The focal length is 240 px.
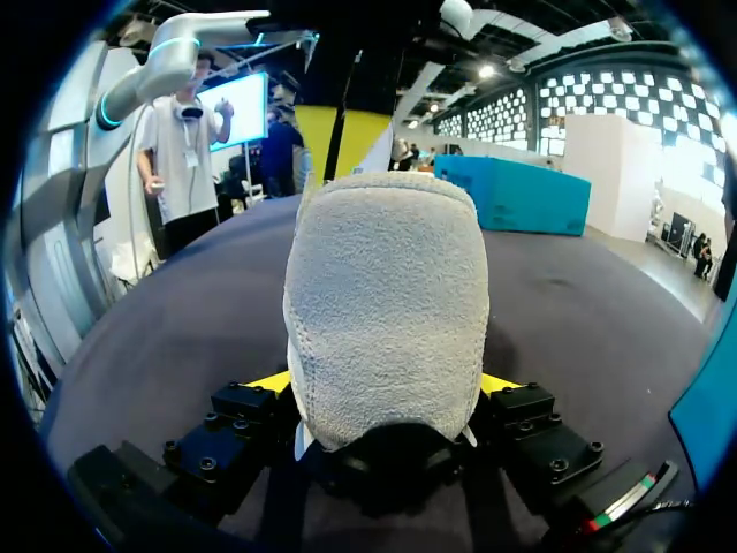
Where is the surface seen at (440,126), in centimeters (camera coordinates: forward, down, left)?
(599.0, -465.9, -166.4)

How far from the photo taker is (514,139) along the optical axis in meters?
4.911

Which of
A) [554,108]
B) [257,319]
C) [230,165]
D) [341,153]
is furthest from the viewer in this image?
[554,108]

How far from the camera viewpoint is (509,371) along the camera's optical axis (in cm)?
14.3

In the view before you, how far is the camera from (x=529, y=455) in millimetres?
43

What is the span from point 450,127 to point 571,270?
7.496 m

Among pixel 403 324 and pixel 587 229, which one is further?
pixel 587 229

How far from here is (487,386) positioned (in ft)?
0.280

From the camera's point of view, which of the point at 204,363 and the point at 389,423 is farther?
the point at 204,363

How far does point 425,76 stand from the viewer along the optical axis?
4792 millimetres

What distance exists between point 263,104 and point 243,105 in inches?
7.44

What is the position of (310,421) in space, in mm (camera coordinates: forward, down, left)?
(64, 43, 23)

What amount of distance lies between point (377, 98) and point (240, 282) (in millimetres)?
259

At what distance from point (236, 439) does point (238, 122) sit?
2.274 m

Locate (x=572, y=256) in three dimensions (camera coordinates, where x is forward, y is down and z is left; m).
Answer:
(0.325, -0.046, -0.326)

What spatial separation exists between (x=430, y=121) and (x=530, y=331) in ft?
25.323

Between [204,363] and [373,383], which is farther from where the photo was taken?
[204,363]

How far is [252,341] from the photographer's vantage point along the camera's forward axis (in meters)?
0.171

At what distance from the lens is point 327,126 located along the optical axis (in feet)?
0.279

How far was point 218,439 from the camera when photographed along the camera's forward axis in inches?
1.85

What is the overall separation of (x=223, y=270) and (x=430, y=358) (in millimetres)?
335

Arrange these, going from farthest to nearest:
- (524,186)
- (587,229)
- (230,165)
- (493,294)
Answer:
(230,165) > (587,229) > (524,186) > (493,294)

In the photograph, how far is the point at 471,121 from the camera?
579.1cm
